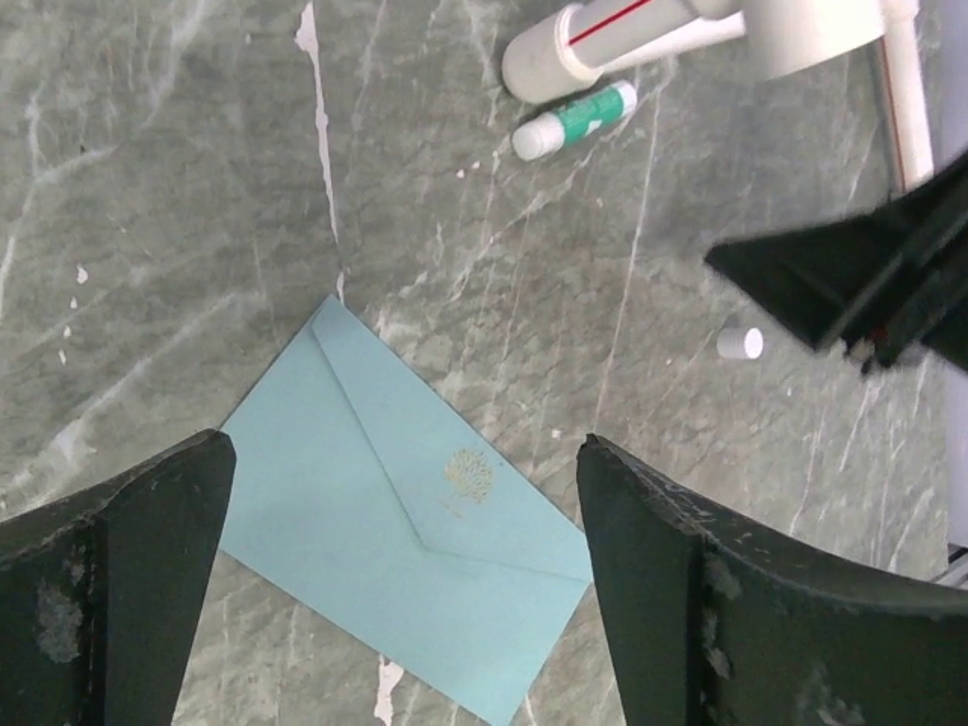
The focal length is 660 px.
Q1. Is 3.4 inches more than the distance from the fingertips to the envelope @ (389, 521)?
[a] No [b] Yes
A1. a

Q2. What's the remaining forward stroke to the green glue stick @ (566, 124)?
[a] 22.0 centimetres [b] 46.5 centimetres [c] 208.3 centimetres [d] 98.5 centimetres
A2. a

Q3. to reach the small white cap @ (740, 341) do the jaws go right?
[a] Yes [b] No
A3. a

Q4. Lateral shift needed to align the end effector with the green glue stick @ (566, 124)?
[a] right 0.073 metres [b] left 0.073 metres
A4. a

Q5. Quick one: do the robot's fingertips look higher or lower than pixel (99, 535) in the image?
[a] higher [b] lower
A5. a

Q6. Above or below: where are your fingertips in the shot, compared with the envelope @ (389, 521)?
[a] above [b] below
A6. a

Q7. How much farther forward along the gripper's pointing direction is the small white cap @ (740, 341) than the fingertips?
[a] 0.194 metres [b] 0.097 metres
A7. a

